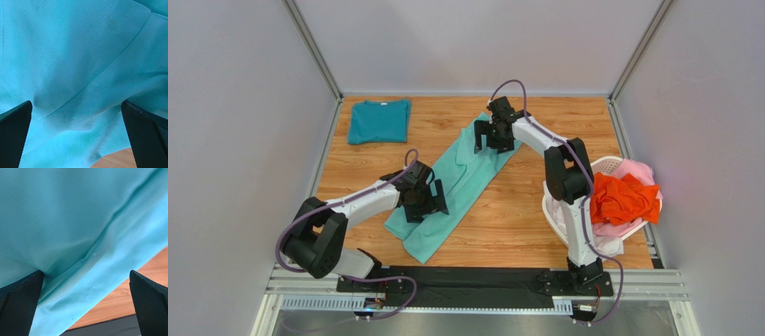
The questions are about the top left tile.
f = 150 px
Measure the straight-line distance from the cloth at column 71, row 52 to the spot at column 133, row 144. Measure in cm.
9.3 cm

Distance from camera: which is greater, the spot at column 85, row 101 or the spot at column 11, row 144?
The spot at column 85, row 101

What's the z-distance of the cloth at column 71, row 52 from the camera (cm)?
13.9 cm

Between the spot at column 14, row 120 and the spot at column 85, row 101, what's the distance (cm)?
6.9 cm

Find the distance between the spot at column 138, row 117 and the camera. Measure in cm.
10.8 cm

What's the range from the camera to the spot at column 14, row 120 (cm)?
10.4 cm

does the camera sit more than 16 cm from the spot at column 133, row 144
Write 1 for yes and 0 for no.
0

